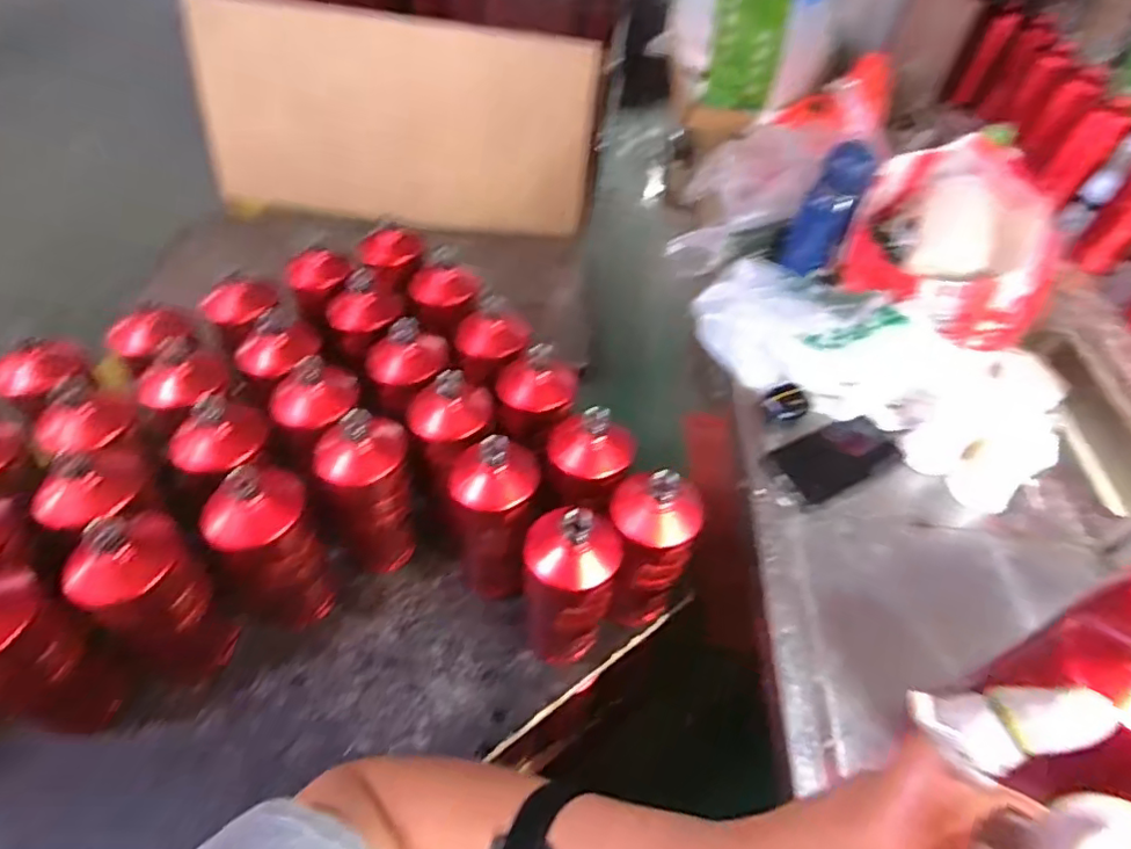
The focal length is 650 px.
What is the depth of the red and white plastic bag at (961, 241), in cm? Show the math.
Opposite edges: (866, 193), (1053, 286)
Actual size ≈ 26.2 cm
Size in pixels = √((1053 - 866)² + (286 - 193)²) = 209 px
Distance from the camera = focal length · actual size / size in pixels = 650 · 26.2 / 209 = 81.5 cm
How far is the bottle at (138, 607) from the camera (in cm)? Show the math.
Opposite edges: (83, 532), (232, 655)
Actual size ≈ 16.9 cm
Size in pixels = √((232 - 83)² + (655 - 532)²) = 193 px
Distance from the camera = focal length · actual size / size in pixels = 650 · 16.9 / 193 = 56.9 cm
